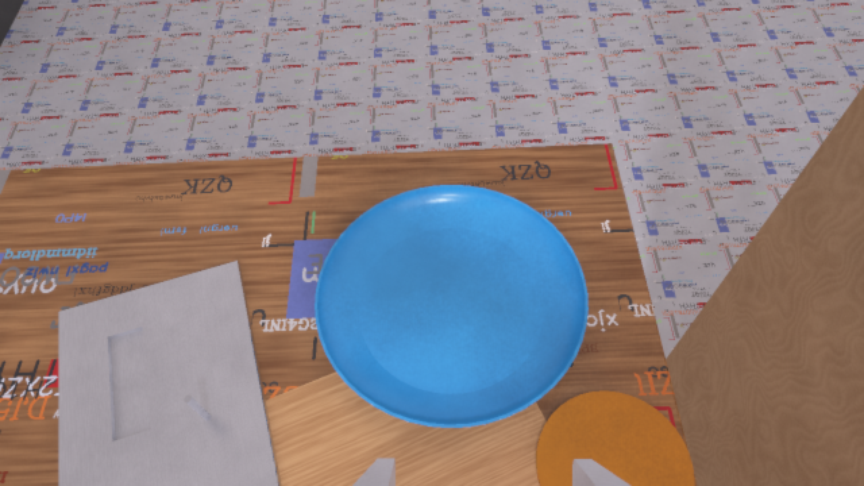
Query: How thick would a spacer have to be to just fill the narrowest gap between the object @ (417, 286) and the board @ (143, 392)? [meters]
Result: 0.05
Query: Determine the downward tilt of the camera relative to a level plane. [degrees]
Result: 57
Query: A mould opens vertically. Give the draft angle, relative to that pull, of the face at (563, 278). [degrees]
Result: 59
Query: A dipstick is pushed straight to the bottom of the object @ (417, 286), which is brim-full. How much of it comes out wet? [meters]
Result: 0.02
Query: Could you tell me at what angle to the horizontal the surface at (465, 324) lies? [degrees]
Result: 0
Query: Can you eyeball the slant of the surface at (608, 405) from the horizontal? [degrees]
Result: 0
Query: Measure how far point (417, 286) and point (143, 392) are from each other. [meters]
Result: 0.22
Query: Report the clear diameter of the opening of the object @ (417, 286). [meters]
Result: 0.20
